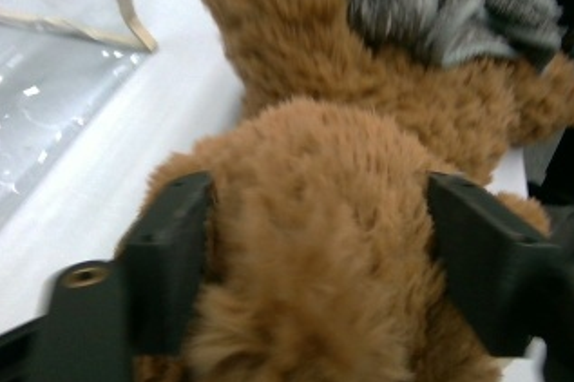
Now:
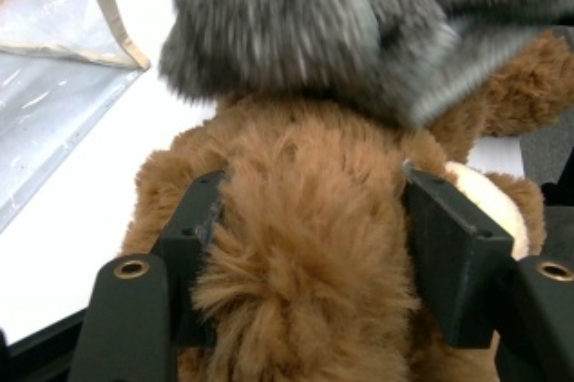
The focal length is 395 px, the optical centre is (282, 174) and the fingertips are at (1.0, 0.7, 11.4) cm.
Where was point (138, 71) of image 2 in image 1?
[145, 53]
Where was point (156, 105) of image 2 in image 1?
[167, 92]
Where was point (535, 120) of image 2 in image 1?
[536, 139]
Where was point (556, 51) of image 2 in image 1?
[566, 81]
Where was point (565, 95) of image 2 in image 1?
[567, 119]
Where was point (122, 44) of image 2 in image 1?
[129, 22]
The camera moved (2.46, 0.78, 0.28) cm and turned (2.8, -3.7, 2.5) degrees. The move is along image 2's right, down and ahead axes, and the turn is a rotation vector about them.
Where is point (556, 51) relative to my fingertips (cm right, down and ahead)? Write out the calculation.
Match in image 1: (566, 81)
Lens distortion: small
Corrected for the turn = (566, 81) rotated by (-2.8, 3.7, -2.5) degrees = (599, 84)
Parallax in x = 599 - 556 = 43 px
Pixels from centre = 599 - 282 = 317 px
Depth = (focal length * move right - pixels from centre * move ahead) / parallax = (395 * 2.46 - 317 * 0.28) / 43 = (971.7 - 88.76) / 43 = 882.94 / 43 = 20.5 cm
Right of the camera: about 14.4 cm
Down from the camera: about -6.4 cm
From the fingertips = (right, down, depth) - fingertips = (14.4, -6.4, 20.5) - (1.0, 0.7, 11.4) = (13.4, -7.1, 9.1) cm
Would the fingertips close on that exact spot? no
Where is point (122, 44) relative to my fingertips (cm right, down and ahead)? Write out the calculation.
Match in image 1: (129, 22)
Lens distortion: small
Corrected for the turn = (129, 22) rotated by (-2.8, 3.7, -2.5) degrees = (154, 53)
Parallax in x = 154 - 122 = 32 px
Pixels from centre = 154 - 282 = -128 px
Depth = (focal length * move right - pixels from centre * move ahead) / parallax = (395 * 2.46 - (-128) * 0.28) / 32 = (971.7 - (-35.84)) / 32 = 1007.54 / 32 = 31.5 cm
Right of the camera = (x - centre x) * depth / focal length = (122 - 282) * 31.5 / 395 = -12.8 cm
Down from the camera = (y - centre y) * depth / focal length = (44 - 174) * 31.5 / 395 = -10.4 cm
From the fingertips = (right, down, depth) - fingertips = (-12.8, -10.4, 31.5) - (1.0, 0.7, 11.4) = (-13.8, -11.1, 20.1) cm
Would the fingertips close on that exact spot? no
